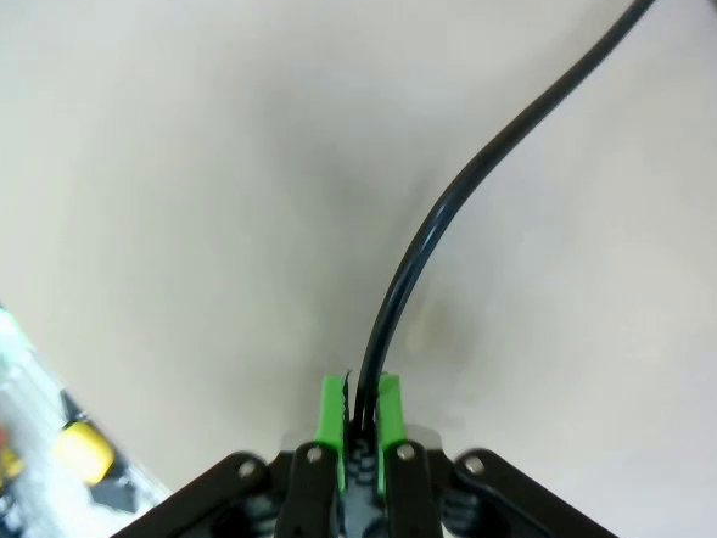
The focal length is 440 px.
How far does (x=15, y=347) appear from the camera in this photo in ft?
1.140

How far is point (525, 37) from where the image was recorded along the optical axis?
6.05 inches

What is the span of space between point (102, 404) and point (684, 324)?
305 mm

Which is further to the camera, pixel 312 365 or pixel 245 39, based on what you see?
pixel 312 365

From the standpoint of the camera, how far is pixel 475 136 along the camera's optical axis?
6.49 inches

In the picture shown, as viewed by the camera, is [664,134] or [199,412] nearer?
[664,134]

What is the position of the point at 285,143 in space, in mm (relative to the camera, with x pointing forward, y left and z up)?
(169, 29, 50)

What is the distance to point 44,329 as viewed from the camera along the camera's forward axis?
19.2 centimetres

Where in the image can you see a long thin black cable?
(440, 219)

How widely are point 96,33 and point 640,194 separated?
0.841ft

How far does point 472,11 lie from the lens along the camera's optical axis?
0.153 meters

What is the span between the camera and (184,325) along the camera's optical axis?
0.617 feet

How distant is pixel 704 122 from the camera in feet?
0.508

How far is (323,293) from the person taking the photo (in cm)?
18.2

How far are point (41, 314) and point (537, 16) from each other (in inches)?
10.82

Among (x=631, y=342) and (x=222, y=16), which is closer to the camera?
(x=222, y=16)

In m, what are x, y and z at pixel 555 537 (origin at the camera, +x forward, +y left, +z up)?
(0.070, -0.040, -0.053)

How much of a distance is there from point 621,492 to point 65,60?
376 millimetres
